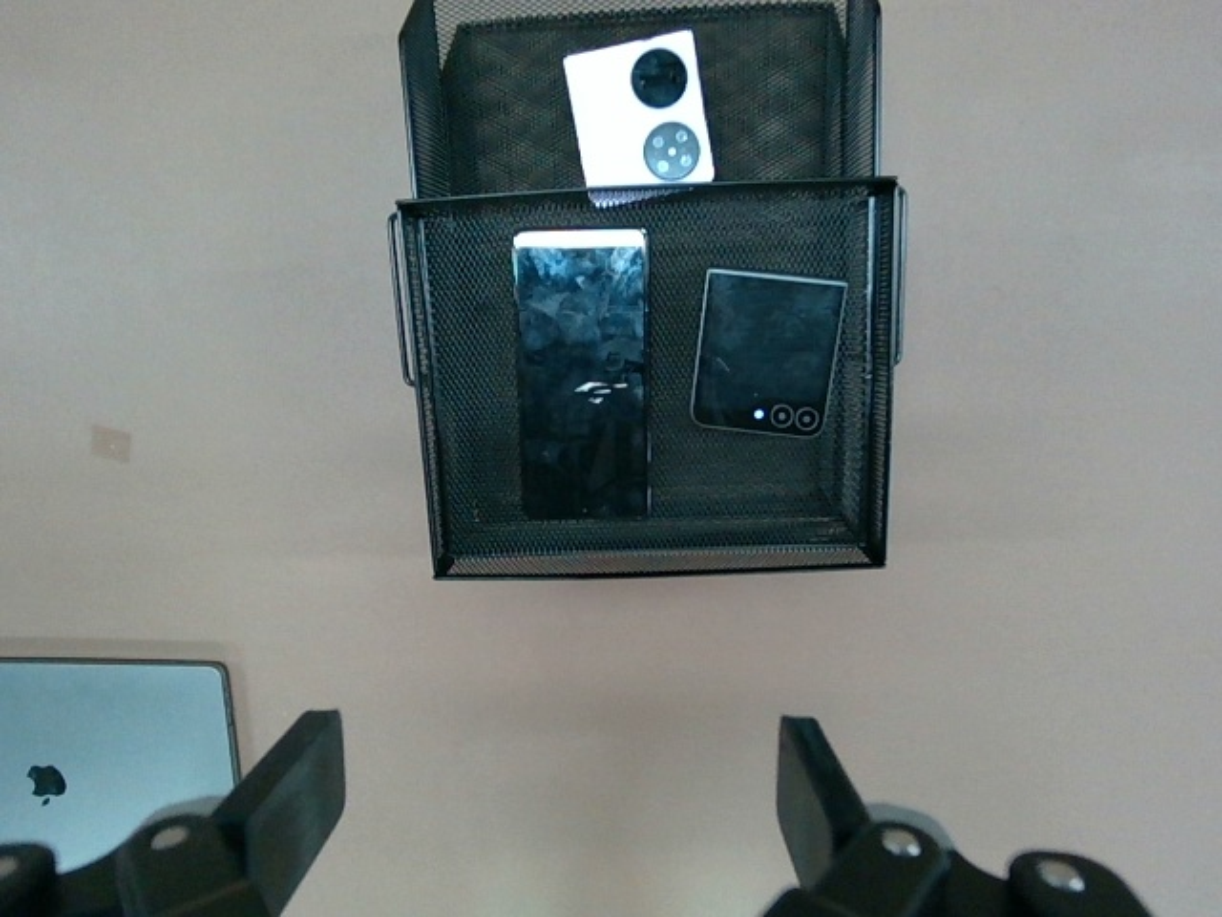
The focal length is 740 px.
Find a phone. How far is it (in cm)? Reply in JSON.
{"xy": [579, 277], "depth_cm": 38.5}
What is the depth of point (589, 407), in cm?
39.8
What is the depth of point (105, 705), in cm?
59.7
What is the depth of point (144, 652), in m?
0.59
